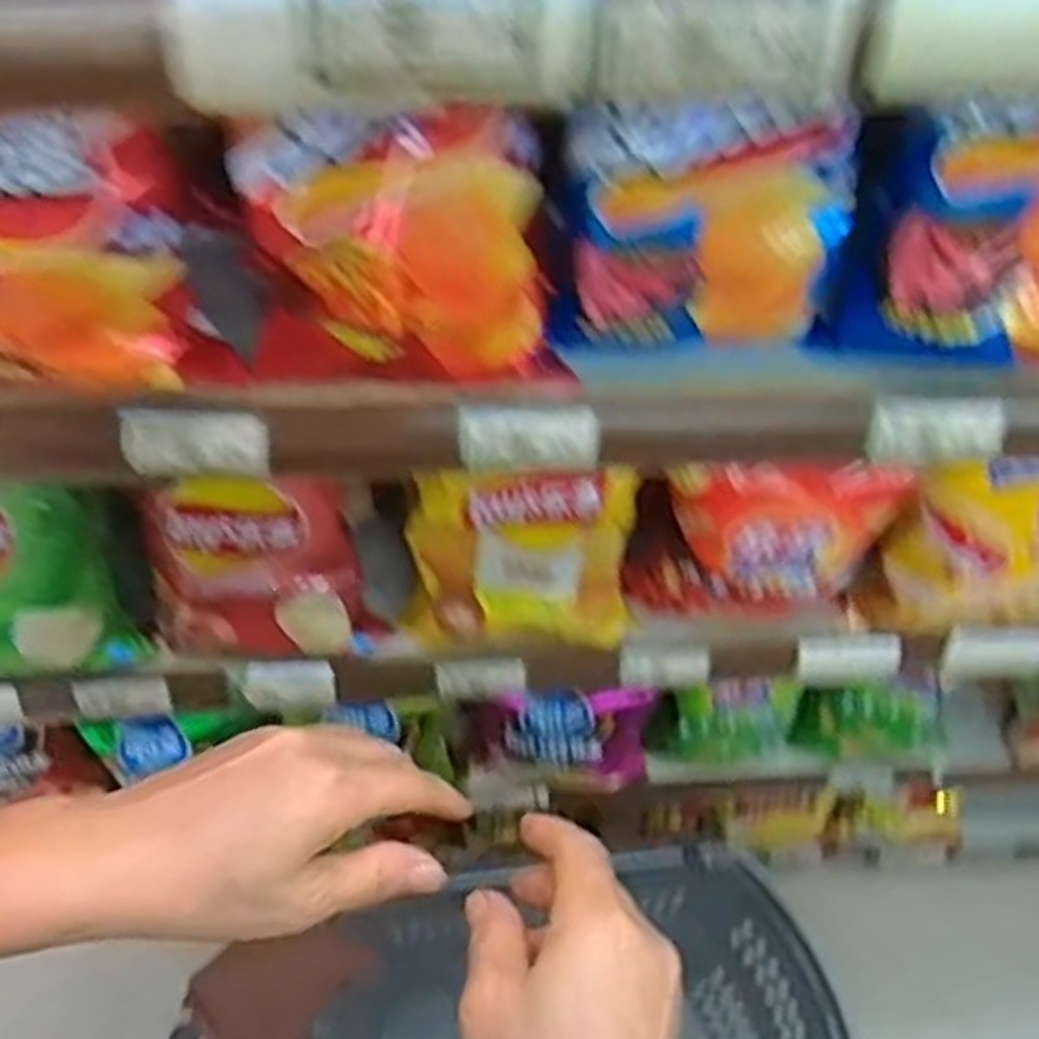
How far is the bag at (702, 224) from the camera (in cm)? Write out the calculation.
Edge pixels: (548, 221), (851, 221)
True size ≈ 12.3 cm
Size in pixels = 851 - 548 = 303 px
Focal length ≈ 1040 px
Depth = focal length · true size / size in pixels = 1040 · 12.3 / 303 = 42.2 cm
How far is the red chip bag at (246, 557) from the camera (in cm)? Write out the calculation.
Edge pixels: (150, 566), (359, 566)
True size ≈ 13.0 cm
Size in pixels = 359 - 150 = 209 px
Depth = focal length · true size / size in pixels = 1040 · 13.0 / 209 = 64.7 cm
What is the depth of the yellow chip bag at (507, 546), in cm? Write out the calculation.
Edge pixels: (404, 528), (632, 528)
True size ≈ 14.5 cm
Size in pixels = 632 - 404 = 228 px
Depth = focal length · true size / size in pixels = 1040 · 14.5 / 228 = 66.1 cm
